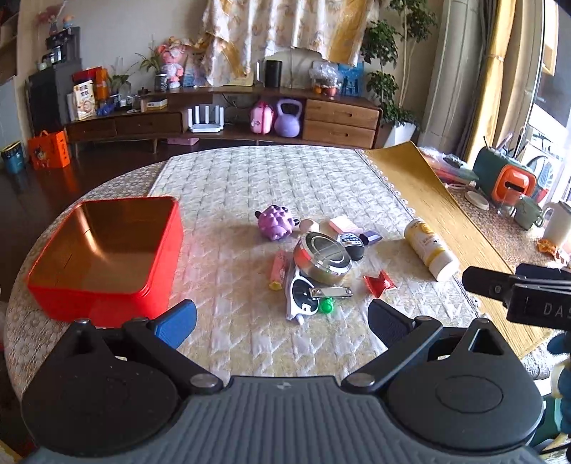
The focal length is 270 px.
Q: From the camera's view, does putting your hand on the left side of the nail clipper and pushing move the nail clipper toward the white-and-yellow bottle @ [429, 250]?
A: yes
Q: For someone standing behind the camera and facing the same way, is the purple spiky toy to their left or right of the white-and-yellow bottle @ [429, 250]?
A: left
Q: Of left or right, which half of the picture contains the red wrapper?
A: right
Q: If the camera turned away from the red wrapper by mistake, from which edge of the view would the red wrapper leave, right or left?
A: right
